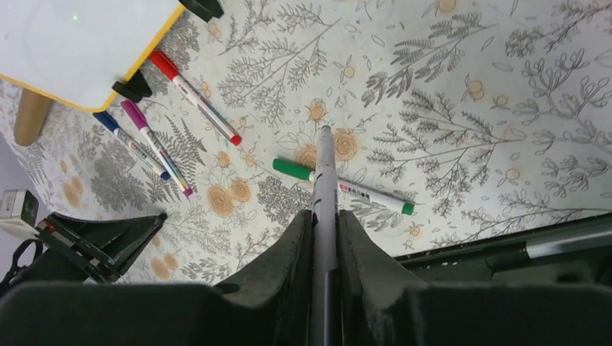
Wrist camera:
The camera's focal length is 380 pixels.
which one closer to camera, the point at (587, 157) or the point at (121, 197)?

The point at (587, 157)

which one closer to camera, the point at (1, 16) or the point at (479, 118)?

The point at (479, 118)

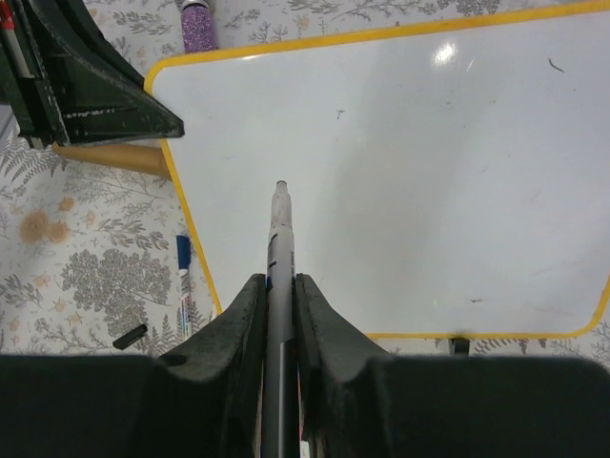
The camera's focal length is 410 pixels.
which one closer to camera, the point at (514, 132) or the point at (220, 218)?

The point at (514, 132)

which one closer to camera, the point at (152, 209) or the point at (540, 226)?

The point at (540, 226)

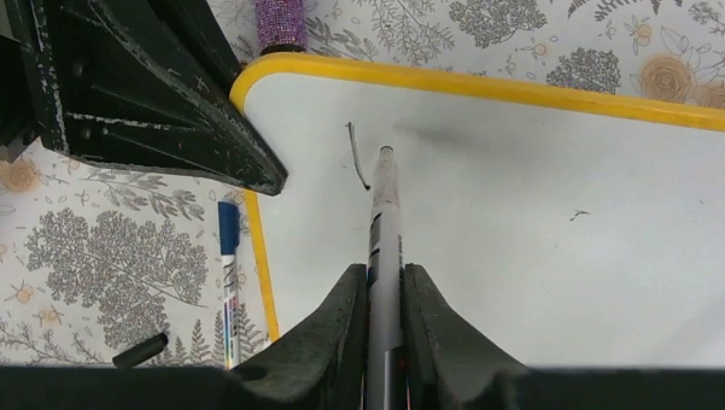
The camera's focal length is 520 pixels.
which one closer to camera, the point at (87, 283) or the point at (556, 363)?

The point at (556, 363)

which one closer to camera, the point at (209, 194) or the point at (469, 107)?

The point at (469, 107)

